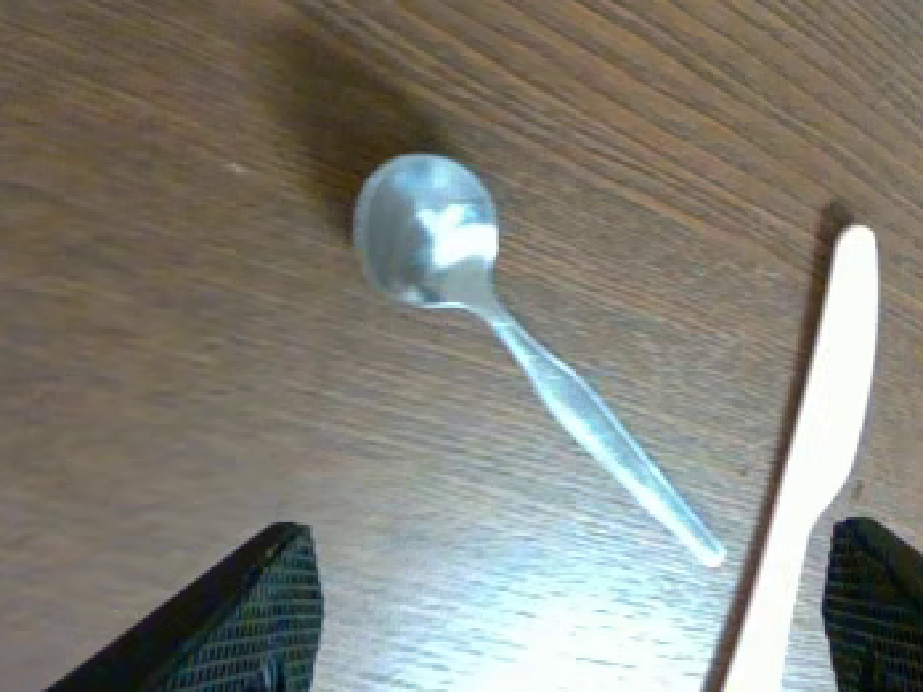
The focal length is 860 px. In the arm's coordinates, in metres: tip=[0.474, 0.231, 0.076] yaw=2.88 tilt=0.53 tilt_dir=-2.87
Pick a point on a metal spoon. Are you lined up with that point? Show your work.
Metal spoon: at (425, 224)
Going straight down, the gripper lands at: (377, 355)
Error right in the picture ~ 0.006 m
Error up in the picture ~ 0.028 m
Picture right, in the arm's axes = (cos(yaw), sin(yaw)) = (cos(2.88), sin(2.88)) = (-0.966, 0.259)
Picture up, in the arm's axes = (-sin(yaw), cos(yaw)) = (-0.259, -0.966)
Move = error right * picture right + error up * picture up = 0.006 * (-0.966, 0.259) + 0.028 * (-0.259, -0.966) = (-0.013, -0.025) m
Target = tip + move = (0.474, 0.231) + (-0.013, -0.025) = (0.461, 0.206) m
Distance to move = sqrt((-0.013)**2 + (-0.025)**2) = 0.028 m
Lined up (within 0.02 m)? 0.028 >= 0.02, so no
